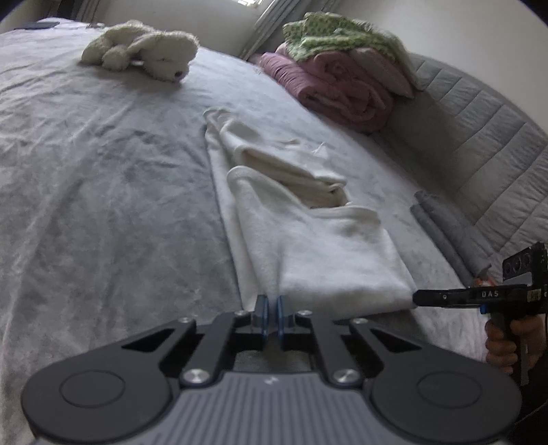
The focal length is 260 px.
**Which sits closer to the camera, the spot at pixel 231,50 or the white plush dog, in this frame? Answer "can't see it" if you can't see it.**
The white plush dog.

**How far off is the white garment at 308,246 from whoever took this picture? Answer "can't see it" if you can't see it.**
22.2 centimetres.

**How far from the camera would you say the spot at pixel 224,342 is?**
7.8 centimetres.

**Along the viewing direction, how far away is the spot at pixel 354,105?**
100.7 centimetres.

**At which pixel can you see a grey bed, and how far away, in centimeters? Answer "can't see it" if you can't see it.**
102,191, 17.4 centimetres

